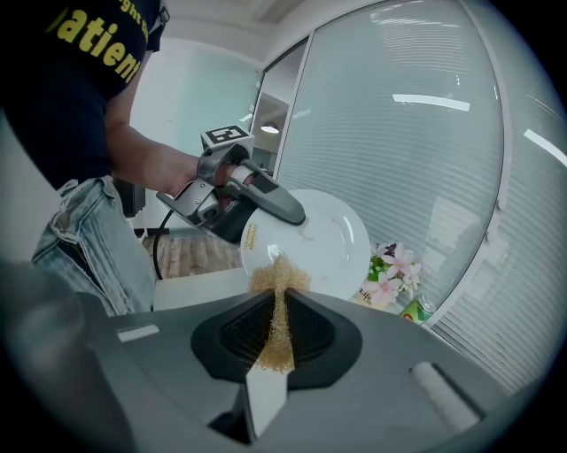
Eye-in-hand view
- farther item, the spot at x=231, y=293 vs the spot at x=314, y=234: spot at x=231, y=293
- the white plate at pixel x=323, y=239 z-depth (centimeters): 16
- the spot at x=241, y=334 distance to camera (centimeters): 6
- the spot at x=231, y=293 / the white plate at pixel x=323, y=239 distance (centimeters): 25
- depth separation the spot at x=291, y=303 to the spot at x=201, y=263 (centimeters): 113
